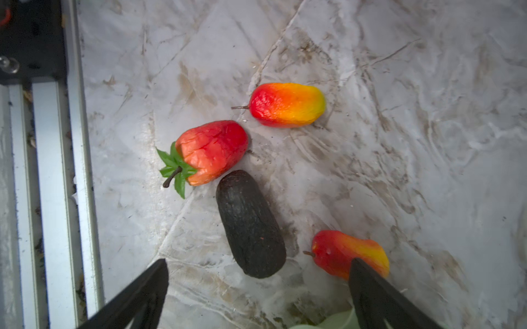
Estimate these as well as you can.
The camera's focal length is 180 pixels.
lateral and vertical end effector move to the strawberry = Left 38 mm; up 26 mm.
the dark fruit lateral offset from jaws = Left 6 mm.
fingertips to the strawberry along approach axis = 82 mm.
forward gap from the gripper tips along the tool axis to the dark fruit = 54 mm.
